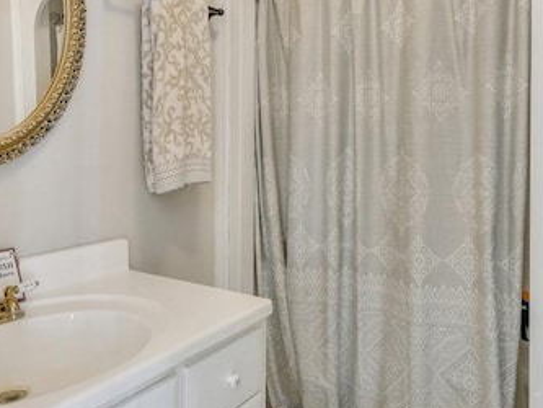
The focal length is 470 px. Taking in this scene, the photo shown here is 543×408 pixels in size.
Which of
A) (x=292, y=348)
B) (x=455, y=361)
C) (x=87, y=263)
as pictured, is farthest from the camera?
(x=292, y=348)

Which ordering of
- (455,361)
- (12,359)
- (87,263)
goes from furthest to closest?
1. (455,361)
2. (87,263)
3. (12,359)

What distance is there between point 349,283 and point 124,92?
101 cm

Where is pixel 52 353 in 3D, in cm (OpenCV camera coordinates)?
(-47, 32, 106)

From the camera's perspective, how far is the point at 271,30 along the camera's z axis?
5.94 feet

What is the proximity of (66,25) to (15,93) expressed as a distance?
0.24m

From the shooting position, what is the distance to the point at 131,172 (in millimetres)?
1438

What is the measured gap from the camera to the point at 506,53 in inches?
55.2

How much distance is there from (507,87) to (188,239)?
1.15 metres

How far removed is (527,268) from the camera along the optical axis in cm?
149

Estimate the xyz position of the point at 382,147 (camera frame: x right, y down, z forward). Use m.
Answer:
(0.38, -0.20, 1.62)

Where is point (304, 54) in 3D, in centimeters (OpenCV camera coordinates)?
(12, -56, 172)

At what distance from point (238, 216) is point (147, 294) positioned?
67 centimetres

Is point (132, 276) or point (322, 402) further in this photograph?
point (322, 402)

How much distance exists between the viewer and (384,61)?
159 centimetres

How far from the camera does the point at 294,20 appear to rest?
1.75 m

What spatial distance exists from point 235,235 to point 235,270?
5.1 inches

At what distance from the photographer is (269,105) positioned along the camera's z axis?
1844 mm

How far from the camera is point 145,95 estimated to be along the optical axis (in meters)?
1.40

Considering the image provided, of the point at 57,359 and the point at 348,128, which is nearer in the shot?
the point at 57,359

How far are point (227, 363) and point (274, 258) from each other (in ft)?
2.81

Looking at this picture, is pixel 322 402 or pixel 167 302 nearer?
pixel 167 302

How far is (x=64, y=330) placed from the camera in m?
1.08
